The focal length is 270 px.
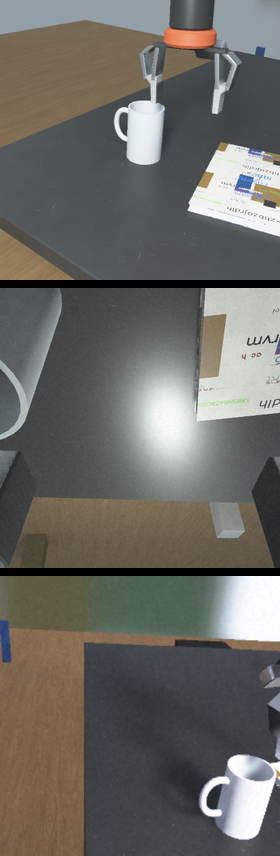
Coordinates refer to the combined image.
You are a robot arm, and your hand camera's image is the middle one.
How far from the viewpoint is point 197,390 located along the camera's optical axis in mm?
248

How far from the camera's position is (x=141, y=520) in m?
2.707

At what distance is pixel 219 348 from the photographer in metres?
0.203

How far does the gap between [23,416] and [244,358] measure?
166mm

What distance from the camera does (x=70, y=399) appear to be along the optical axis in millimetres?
254

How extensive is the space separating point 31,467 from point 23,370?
0.242 m

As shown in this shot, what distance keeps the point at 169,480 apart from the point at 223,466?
74 mm

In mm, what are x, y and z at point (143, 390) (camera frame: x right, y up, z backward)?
(3, 34, -250)

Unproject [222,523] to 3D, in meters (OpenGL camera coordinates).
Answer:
(0.564, -0.656, -1.876)

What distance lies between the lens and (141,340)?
0.213m

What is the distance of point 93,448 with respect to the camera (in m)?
0.310

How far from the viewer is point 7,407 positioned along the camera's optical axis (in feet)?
0.493

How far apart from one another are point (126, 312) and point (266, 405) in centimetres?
15.0

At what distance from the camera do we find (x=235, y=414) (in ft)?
0.843

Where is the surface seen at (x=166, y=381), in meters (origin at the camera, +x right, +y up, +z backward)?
(0.024, 0.041, -0.243)

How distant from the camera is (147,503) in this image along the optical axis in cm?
244.3

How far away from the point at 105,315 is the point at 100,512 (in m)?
2.511

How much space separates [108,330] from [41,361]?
7.9 cm
